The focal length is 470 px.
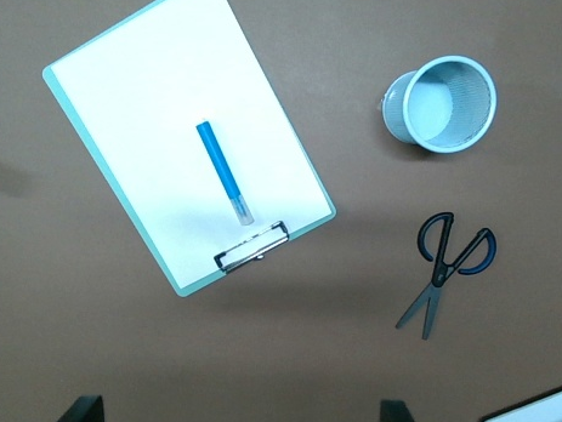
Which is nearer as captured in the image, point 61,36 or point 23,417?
point 61,36

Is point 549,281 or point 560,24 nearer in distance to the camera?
point 560,24

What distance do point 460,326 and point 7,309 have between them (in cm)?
57.6

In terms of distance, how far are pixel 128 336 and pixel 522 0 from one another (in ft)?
2.002

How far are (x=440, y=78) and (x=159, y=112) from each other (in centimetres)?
31.7

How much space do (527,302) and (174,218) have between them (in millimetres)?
453

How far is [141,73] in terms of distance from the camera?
540 millimetres

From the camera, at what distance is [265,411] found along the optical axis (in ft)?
1.991

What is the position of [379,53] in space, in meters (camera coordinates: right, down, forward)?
(0.111, -0.176, 0.541)

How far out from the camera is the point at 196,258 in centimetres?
57.2

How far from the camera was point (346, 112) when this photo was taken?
0.550m

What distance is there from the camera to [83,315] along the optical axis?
58.4 centimetres

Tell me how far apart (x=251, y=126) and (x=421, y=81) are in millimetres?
198

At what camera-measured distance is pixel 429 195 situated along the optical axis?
56.6 cm

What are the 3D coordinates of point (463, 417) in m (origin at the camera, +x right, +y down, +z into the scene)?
(0.244, 0.277, 0.611)

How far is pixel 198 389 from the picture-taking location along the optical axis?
0.601m

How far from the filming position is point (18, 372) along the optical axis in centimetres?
59.5

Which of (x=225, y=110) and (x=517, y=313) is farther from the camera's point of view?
(x=517, y=313)

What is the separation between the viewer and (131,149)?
1.812 ft

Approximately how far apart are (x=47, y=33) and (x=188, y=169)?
21.5 centimetres

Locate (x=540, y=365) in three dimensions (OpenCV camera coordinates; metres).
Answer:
(0.340, 0.203, 0.601)
